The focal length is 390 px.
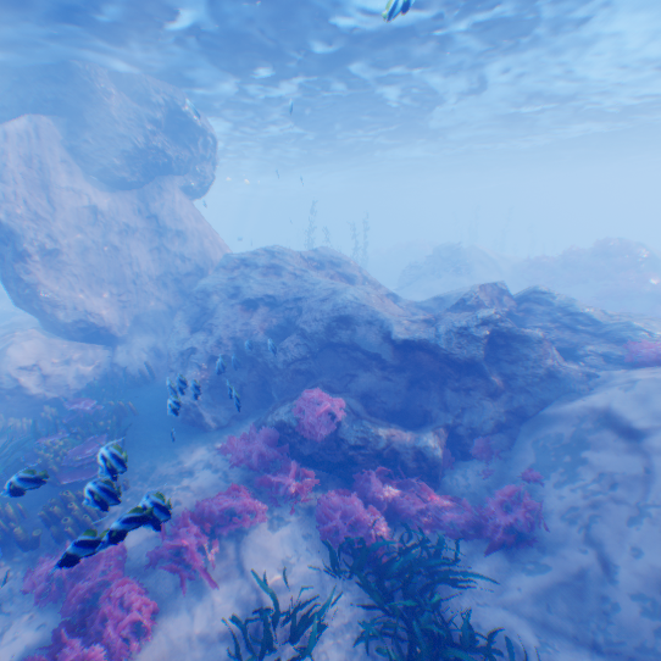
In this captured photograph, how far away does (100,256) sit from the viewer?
14.6 m

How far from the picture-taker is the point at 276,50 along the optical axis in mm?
14795

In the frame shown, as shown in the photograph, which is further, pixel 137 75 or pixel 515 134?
pixel 515 134

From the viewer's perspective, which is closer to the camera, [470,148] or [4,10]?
[4,10]

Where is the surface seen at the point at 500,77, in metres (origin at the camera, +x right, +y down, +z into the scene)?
(8.06, -12.09, 19.43)

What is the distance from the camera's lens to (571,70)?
1917 cm

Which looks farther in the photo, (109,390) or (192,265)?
(192,265)

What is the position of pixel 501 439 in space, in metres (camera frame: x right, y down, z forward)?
(4.04, 2.61, 9.52)

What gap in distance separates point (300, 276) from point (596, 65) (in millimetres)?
17284

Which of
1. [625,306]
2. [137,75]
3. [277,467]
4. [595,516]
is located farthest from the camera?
[625,306]

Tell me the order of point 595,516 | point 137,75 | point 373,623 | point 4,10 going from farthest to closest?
point 137,75
point 4,10
point 595,516
point 373,623

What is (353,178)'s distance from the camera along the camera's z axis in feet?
178

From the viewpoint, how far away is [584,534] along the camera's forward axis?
7100 millimetres

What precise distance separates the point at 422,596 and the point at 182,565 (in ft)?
14.3

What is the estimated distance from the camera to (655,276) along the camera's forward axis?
935 inches

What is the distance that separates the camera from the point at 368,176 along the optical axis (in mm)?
52602

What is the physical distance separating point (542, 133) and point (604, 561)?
3505 cm

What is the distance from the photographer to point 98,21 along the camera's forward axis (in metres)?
11.9

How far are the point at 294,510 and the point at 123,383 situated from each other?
8236 mm

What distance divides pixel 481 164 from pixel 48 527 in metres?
52.2

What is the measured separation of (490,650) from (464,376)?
18.3ft

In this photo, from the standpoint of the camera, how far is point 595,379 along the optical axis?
31.8 ft

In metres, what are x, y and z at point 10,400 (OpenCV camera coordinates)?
(-10.07, 2.21, 11.61)
